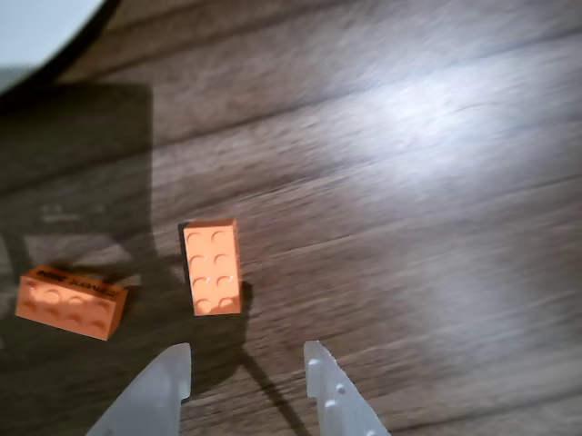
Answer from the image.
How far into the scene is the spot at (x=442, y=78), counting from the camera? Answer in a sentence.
That's 121 millimetres.
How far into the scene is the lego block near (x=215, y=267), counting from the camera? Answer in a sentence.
That's 123 millimetres.
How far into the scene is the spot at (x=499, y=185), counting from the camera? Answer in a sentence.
That's 129 millimetres.
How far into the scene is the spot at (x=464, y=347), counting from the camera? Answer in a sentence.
That's 142 millimetres.
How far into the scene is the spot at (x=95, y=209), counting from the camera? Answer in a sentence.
That's 129 millimetres.
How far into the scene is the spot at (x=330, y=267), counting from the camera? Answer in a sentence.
That's 135 millimetres.
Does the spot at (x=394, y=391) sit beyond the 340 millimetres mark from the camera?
No.
